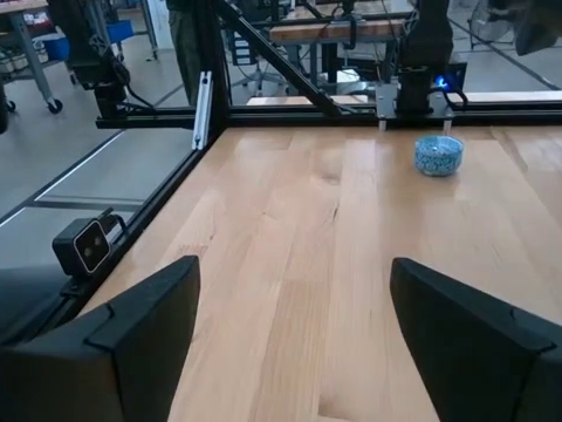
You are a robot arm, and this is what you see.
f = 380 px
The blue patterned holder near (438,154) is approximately 2.3 inches in width.
